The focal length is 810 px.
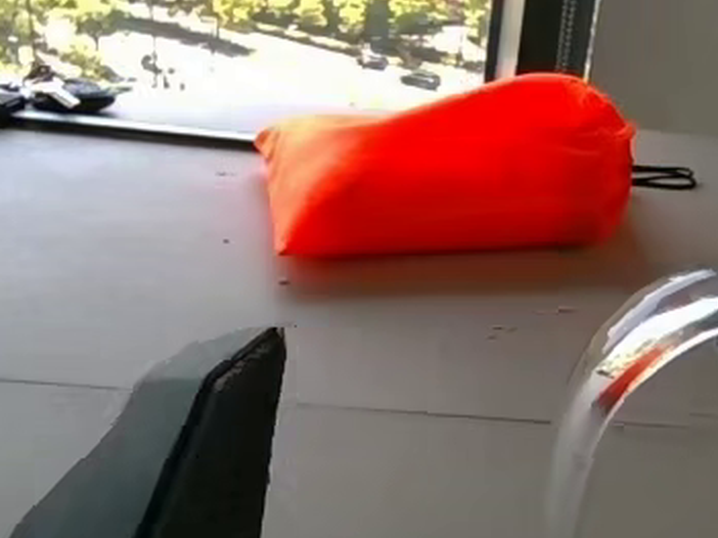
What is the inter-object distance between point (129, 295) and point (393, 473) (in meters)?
0.14

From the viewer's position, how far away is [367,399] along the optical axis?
0.23 metres

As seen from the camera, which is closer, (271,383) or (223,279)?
(271,383)

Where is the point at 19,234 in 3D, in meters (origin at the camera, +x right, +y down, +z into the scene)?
(-0.139, -0.014, 0.345)

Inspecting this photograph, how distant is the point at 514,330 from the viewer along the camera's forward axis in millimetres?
281

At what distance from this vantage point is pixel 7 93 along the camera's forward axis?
535 millimetres

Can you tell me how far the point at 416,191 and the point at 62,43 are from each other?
1118 mm

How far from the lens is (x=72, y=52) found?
4.237ft

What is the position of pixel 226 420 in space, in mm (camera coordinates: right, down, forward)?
(-13, 15, 78)

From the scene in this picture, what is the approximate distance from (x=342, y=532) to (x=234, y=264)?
16.1 cm

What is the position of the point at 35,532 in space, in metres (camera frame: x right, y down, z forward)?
(-0.025, 0.021, 0.064)

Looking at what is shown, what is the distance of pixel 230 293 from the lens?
0.980 feet

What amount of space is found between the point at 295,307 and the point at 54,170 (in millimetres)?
211

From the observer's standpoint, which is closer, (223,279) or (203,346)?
(203,346)

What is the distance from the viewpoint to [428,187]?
0.33 meters

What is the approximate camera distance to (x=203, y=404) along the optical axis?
0.08m

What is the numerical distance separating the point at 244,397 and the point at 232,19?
4.172 ft

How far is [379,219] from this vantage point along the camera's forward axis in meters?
0.32

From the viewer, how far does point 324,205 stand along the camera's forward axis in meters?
0.31

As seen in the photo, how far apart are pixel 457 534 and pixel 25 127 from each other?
1.414ft
